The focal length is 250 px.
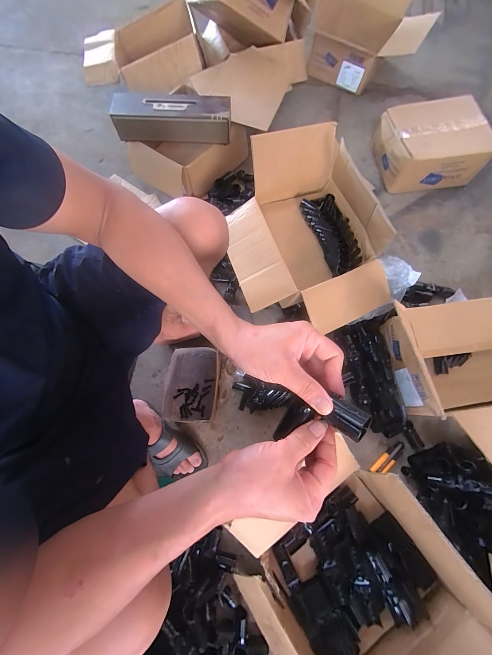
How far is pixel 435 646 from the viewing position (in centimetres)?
49.5

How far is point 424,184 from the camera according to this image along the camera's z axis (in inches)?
37.86

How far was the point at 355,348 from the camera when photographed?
2.444ft

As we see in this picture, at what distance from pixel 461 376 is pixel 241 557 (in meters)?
0.766

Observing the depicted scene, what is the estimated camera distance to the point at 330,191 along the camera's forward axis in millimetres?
811

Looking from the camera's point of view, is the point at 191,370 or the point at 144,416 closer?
the point at 144,416

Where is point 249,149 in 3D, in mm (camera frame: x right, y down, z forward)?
(8, -671, 928)

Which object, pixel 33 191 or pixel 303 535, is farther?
pixel 303 535

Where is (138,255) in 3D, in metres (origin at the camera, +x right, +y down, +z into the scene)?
(-0.134, -0.090, 0.302)

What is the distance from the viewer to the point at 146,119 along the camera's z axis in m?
0.823

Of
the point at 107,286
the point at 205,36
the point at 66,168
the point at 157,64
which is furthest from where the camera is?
the point at 205,36

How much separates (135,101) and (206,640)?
1.477 metres

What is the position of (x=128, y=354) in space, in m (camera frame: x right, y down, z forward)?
(-0.255, 0.058, 0.525)

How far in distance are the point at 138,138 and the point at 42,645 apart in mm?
1164

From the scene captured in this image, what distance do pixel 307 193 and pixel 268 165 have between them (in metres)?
0.180

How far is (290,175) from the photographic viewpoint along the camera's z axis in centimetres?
72.6

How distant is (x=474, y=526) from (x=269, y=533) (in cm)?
50.4

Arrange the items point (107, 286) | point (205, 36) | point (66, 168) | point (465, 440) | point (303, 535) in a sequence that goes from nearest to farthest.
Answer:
point (66, 168) → point (107, 286) → point (303, 535) → point (465, 440) → point (205, 36)

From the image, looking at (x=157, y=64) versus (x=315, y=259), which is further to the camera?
(x=157, y=64)

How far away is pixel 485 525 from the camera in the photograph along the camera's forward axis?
620 millimetres

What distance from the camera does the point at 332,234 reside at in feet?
2.472

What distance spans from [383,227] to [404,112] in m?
0.664

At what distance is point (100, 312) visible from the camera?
17.34 inches
